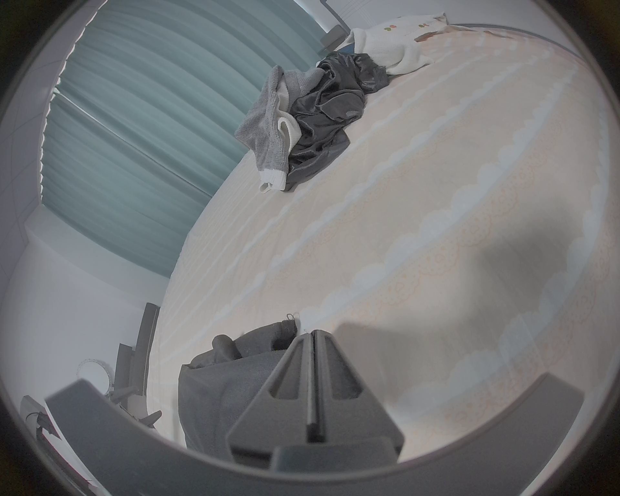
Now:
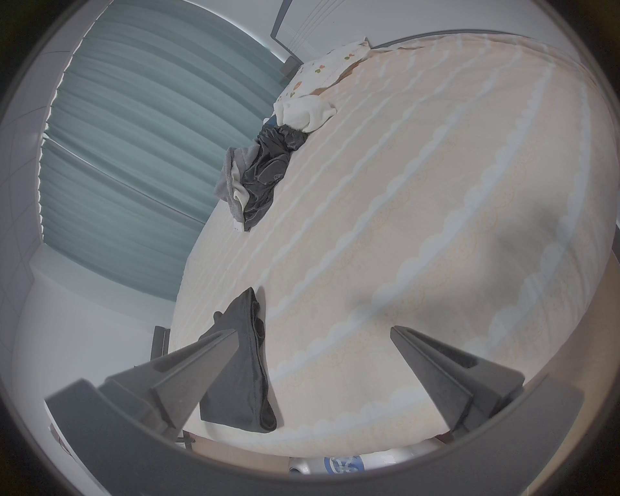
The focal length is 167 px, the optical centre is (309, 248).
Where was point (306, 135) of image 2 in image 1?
[391, 77]
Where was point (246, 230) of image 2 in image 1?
[288, 187]
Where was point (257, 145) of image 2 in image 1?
[320, 70]
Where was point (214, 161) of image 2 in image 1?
[231, 127]
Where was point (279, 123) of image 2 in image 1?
[357, 51]
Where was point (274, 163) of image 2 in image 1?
[347, 95]
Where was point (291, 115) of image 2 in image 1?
[377, 45]
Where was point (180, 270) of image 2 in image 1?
[180, 245]
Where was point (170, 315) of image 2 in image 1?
[162, 294]
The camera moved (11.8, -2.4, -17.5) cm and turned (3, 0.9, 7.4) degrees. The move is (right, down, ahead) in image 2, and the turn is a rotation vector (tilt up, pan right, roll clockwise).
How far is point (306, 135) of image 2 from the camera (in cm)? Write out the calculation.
In image 1: (391, 77)
Lens distortion: too large to triangulate
Depth ≈ 41.3 cm
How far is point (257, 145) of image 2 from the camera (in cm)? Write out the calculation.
In image 1: (320, 70)
Lens distortion: too large to triangulate
Depth ≈ 39.6 cm
